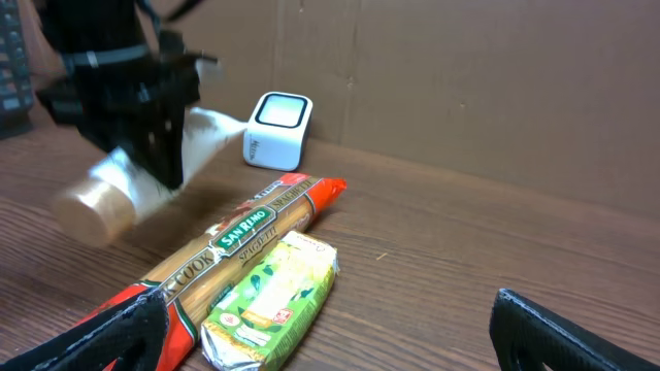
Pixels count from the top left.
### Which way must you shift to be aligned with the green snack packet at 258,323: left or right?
left

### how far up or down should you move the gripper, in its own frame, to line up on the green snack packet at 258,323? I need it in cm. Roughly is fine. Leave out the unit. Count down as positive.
12

